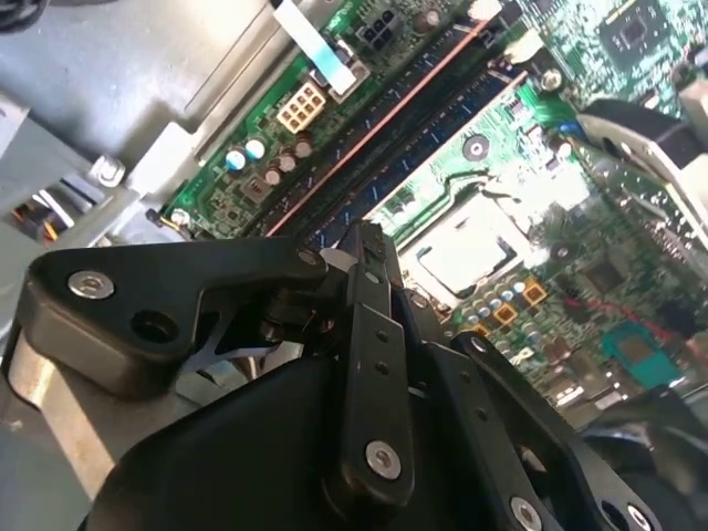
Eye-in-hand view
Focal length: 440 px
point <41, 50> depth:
18.4 cm.
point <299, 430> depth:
6.9 cm.
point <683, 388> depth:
22.2 cm.
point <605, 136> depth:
15.7 cm.
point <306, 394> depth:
7.7 cm.
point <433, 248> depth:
21.7 cm.
